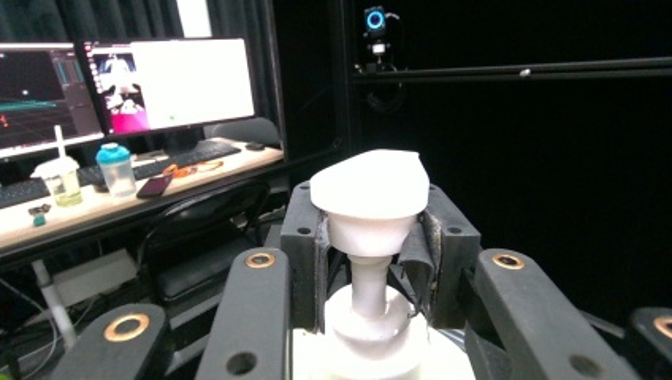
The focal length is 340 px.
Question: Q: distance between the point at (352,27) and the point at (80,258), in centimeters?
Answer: 162.8cm

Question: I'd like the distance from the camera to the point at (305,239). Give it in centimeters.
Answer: 8.1cm

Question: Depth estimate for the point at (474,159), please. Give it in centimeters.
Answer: 117.7cm

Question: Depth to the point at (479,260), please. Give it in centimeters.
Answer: 7.3cm

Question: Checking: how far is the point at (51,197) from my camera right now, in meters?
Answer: 1.100m

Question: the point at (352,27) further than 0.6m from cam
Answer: Yes

